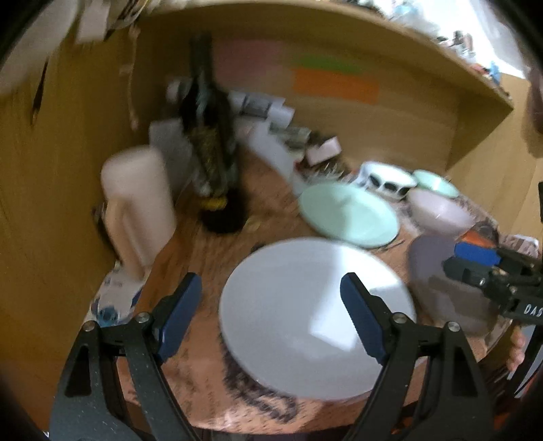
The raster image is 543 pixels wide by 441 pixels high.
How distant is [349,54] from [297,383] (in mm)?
528

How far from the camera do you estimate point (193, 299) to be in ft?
0.309

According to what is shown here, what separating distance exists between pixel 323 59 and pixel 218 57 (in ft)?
0.702

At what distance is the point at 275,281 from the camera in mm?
233

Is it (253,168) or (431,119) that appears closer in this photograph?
(253,168)

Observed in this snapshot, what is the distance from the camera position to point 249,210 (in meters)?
0.337

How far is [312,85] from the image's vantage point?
14.28 inches

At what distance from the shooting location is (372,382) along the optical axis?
0.412 feet

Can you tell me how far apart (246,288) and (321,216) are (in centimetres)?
18.6

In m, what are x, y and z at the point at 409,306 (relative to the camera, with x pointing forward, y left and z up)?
(0.182, -0.157, -0.099)

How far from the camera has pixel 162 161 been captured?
208 mm

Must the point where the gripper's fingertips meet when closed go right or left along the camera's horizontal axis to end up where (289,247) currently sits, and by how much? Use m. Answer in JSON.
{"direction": "right", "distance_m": 0.023}

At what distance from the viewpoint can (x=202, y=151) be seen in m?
0.222

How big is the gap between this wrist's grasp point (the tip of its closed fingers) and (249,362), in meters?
0.091

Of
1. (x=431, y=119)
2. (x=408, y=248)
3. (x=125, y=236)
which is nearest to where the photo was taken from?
(x=125, y=236)

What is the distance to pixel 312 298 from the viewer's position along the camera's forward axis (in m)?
0.221

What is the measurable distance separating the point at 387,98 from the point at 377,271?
395mm

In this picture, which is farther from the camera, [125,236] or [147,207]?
[147,207]

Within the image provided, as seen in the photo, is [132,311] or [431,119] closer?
[132,311]

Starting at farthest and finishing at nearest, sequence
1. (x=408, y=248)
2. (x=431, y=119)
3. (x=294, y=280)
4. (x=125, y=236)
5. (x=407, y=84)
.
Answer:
(x=431, y=119) → (x=407, y=84) → (x=408, y=248) → (x=294, y=280) → (x=125, y=236)

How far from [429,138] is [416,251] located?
1.184 ft

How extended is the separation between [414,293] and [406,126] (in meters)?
0.408

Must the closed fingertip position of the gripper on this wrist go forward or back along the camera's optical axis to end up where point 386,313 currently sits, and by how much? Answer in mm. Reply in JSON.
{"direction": "back", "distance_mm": 60}

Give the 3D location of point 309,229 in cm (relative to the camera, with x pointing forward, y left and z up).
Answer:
(32.0, -5.9, -1.5)

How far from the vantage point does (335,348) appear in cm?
17.0

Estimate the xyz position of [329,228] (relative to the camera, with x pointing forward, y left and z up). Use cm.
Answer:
(31.7, -9.0, -1.3)

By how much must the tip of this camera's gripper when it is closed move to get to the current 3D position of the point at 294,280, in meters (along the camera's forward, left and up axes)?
(0.107, -0.028, -0.036)
